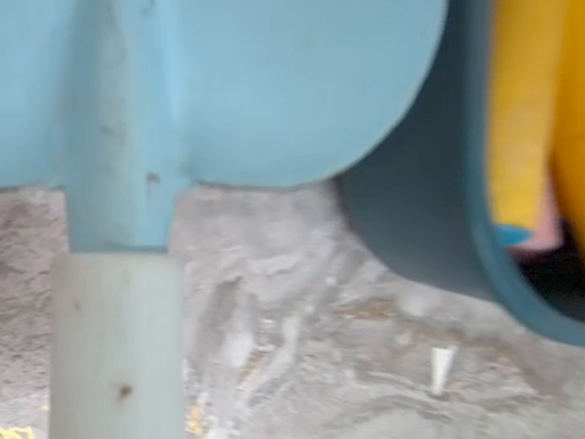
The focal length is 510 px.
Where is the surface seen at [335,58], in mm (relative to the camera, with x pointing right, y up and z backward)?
(5, 22, -90)

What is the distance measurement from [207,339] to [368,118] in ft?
0.345

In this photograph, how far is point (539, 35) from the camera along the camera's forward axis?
160 millimetres

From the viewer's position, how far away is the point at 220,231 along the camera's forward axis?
179mm

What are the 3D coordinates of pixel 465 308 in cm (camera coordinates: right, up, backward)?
(6.3, -3.4, -23.2)

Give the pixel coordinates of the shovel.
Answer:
(127, 35)

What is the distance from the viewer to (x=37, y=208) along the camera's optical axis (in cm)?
14.6

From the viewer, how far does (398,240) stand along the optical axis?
0.576ft

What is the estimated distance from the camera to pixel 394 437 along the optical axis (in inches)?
8.58

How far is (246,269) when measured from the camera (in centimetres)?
18.4

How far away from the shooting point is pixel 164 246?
0.239ft

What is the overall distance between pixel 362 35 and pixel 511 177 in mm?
76

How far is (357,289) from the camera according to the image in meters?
0.207

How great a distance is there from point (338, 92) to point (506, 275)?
0.075m

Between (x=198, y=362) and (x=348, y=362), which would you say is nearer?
(x=198, y=362)

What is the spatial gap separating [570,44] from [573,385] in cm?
14.2

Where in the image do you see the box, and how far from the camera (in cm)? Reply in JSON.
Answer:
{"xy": [421, 227], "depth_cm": 16.2}

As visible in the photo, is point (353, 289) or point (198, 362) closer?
point (198, 362)
